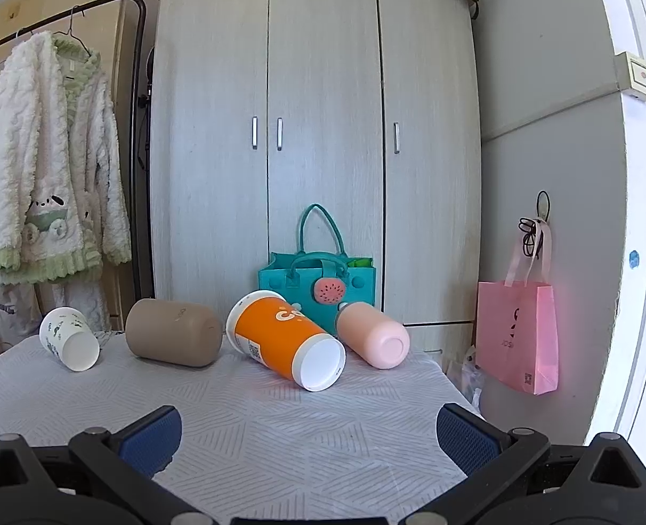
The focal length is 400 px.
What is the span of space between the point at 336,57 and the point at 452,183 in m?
0.544

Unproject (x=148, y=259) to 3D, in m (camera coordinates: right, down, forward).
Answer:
(-0.533, -0.020, 1.138)

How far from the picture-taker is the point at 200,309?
441 mm

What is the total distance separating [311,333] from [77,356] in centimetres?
28.6

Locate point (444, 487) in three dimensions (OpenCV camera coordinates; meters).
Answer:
(0.087, 0.153, 0.234)

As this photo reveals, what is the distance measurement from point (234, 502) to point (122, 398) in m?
0.200

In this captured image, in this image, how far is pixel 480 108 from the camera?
4.137ft

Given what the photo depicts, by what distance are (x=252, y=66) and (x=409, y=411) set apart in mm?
1086

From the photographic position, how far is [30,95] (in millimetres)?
653

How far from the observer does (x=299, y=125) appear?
114.0cm

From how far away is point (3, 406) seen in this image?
294 mm

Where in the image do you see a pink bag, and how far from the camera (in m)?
(518, 337), 0.906 m

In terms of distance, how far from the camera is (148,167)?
108.4 cm

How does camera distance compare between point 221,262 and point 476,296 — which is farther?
point 476,296

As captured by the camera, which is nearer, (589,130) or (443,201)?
(589,130)

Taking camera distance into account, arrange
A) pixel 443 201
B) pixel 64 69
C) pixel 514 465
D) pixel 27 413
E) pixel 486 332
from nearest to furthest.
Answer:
pixel 514 465 < pixel 27 413 < pixel 64 69 < pixel 486 332 < pixel 443 201

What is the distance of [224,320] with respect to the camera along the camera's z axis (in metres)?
1.169

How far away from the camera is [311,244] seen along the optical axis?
1175 millimetres
